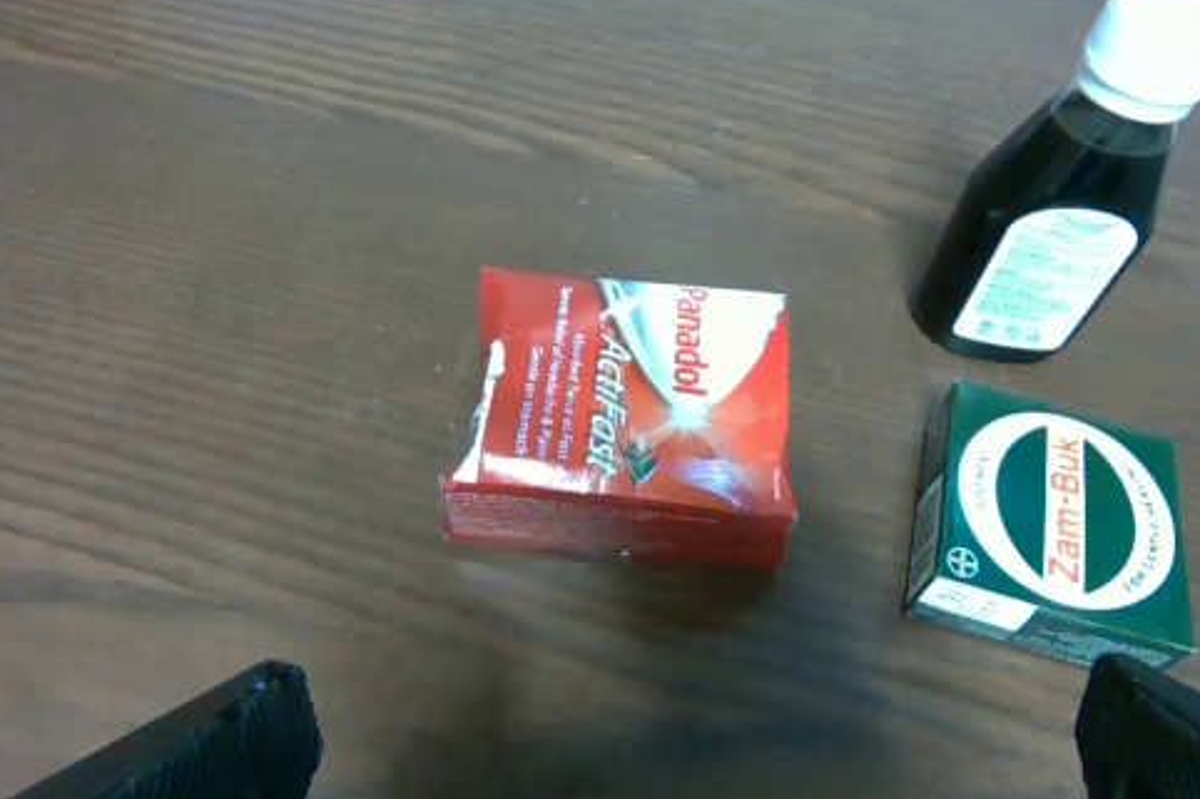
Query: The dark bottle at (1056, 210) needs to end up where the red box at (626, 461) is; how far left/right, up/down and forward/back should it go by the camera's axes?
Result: left by 11.1 cm, down by 6.4 cm, back by 1.8 cm
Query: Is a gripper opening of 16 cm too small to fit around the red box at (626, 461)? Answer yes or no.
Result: no
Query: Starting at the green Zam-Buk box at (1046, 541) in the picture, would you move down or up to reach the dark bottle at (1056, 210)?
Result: up
